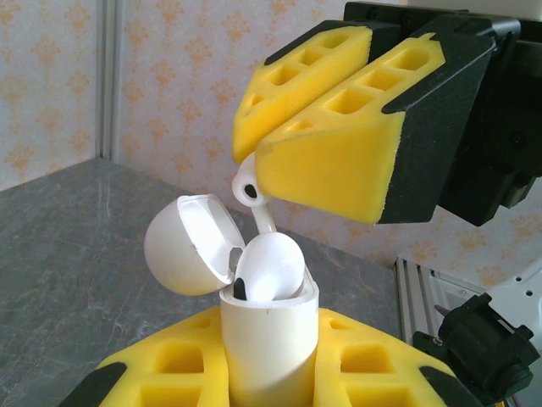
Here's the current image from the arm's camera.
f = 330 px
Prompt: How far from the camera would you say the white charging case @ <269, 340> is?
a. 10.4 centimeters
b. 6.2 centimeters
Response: b

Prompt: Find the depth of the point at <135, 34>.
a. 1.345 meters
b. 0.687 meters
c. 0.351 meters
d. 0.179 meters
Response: b

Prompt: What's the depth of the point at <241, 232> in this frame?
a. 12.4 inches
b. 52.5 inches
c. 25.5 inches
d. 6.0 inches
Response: c

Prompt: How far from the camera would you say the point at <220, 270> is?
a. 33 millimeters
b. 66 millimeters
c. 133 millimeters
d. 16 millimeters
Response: b

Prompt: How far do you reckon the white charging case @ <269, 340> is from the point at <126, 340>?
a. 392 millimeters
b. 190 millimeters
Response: a

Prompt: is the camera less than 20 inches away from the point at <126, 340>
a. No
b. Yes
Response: b

